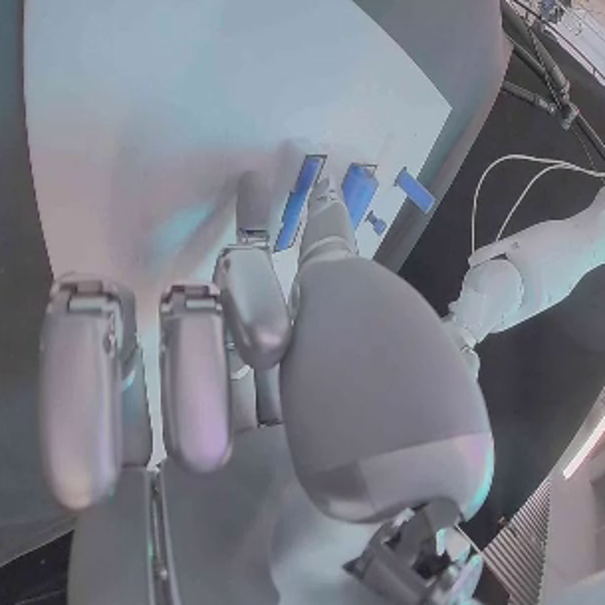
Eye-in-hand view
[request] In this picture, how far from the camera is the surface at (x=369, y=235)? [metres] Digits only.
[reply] 0.303
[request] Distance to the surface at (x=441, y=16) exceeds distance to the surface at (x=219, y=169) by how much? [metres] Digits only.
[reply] 0.037
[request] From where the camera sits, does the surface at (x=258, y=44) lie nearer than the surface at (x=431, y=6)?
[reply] yes
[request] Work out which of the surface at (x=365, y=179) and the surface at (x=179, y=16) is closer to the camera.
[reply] surface at (x=179, y=16)
